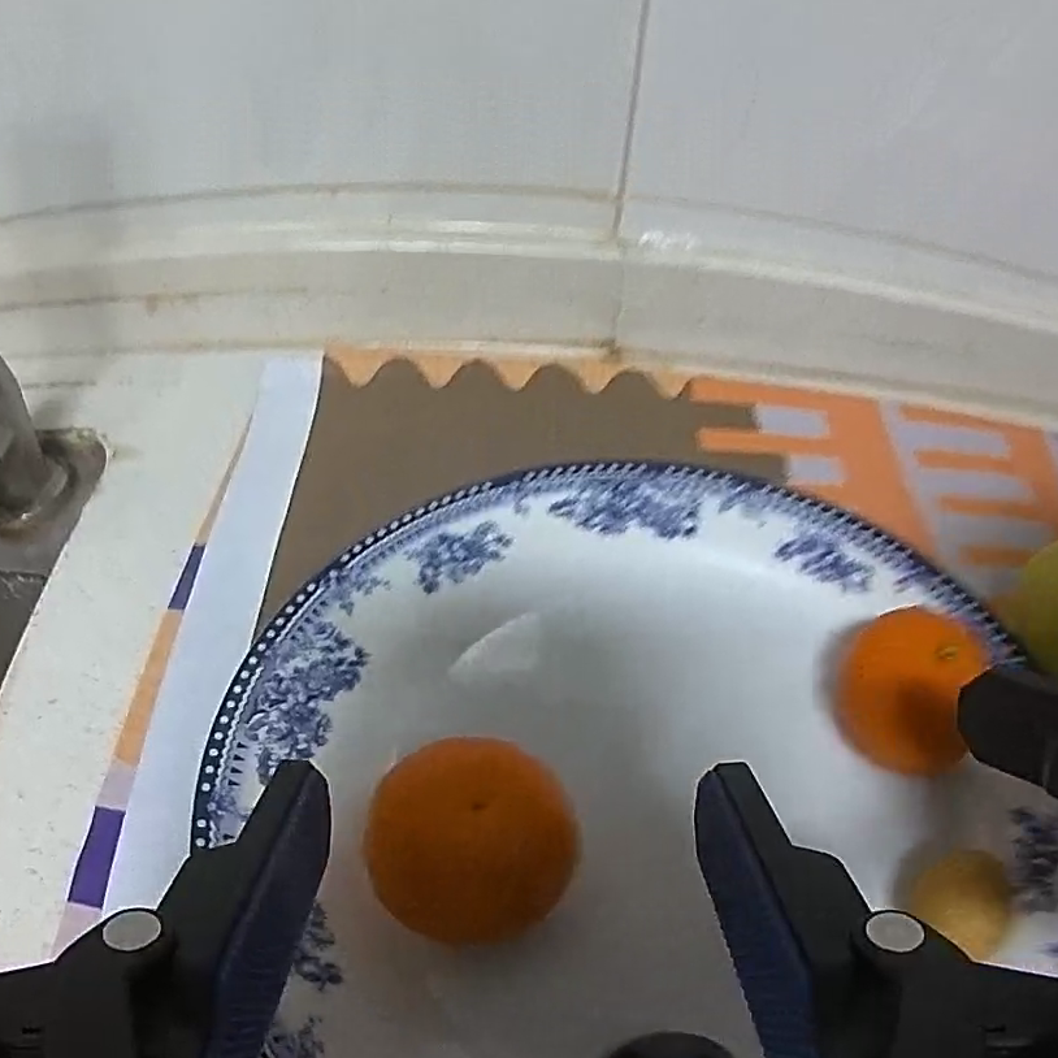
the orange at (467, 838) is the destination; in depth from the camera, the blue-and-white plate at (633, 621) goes closer
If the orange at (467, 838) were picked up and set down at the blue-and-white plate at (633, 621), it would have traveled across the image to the right.
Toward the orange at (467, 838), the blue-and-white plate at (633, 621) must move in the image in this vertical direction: down.
